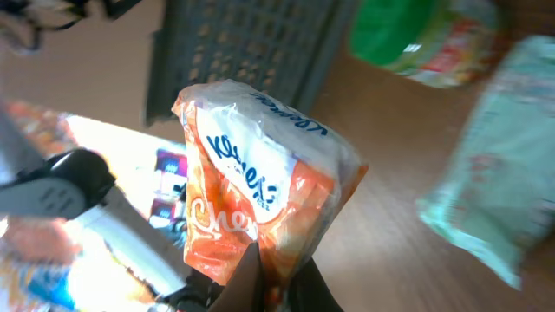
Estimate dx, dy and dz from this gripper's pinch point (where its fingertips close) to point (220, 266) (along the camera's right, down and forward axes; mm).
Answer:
(-21, 8, 13)

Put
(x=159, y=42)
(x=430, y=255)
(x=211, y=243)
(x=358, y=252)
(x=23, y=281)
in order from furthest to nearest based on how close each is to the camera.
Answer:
(x=23, y=281)
(x=159, y=42)
(x=358, y=252)
(x=430, y=255)
(x=211, y=243)

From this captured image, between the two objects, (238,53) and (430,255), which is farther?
(238,53)

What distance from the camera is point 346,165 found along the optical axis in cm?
7.6

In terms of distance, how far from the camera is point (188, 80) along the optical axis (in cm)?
45.9

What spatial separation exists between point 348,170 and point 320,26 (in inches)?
17.60

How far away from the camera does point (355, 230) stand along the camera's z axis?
302 millimetres

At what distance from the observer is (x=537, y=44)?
6.02 inches

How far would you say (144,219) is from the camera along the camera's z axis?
1.411 ft

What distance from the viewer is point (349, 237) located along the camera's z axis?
0.311m

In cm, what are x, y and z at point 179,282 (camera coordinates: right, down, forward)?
(-15.5, 20.7, 45.3)

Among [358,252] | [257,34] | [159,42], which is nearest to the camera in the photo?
[358,252]

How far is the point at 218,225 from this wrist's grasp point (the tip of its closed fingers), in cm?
2.6

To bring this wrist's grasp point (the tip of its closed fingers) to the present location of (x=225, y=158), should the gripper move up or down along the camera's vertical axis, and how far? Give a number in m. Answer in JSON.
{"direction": "up", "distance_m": 0.034}

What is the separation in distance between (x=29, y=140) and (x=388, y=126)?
44.2 centimetres

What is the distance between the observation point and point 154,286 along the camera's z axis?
0.450 m

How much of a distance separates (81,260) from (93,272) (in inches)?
6.29

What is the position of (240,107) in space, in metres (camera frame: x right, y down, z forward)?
(-0.012, -0.016, 0.095)

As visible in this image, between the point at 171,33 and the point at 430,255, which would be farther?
the point at 171,33

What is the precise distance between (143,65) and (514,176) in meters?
0.938

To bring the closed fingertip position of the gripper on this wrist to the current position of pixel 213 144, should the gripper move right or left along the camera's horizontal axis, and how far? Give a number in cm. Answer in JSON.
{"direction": "left", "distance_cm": 2.1}

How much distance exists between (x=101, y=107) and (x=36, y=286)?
273.0 cm

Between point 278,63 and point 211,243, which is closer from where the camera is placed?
point 211,243

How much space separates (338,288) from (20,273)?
3.479 m

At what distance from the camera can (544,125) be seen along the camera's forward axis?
5.05 inches

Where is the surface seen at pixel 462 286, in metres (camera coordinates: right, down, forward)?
(0.120, 0.084, 0.178)

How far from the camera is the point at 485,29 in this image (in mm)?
186
